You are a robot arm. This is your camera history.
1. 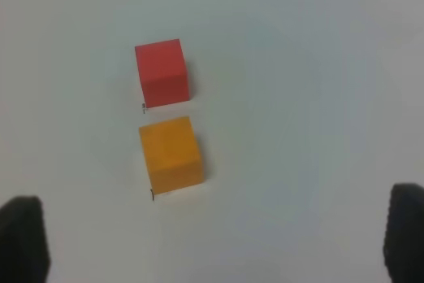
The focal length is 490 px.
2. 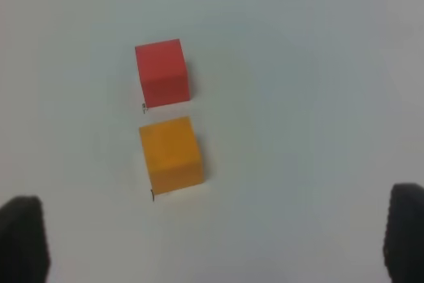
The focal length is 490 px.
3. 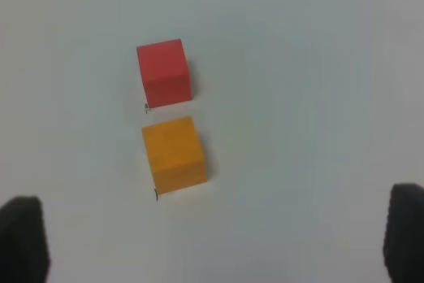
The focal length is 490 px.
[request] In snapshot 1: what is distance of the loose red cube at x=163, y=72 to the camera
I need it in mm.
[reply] 416
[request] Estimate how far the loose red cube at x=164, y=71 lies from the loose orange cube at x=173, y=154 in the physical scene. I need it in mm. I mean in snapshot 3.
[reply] 79
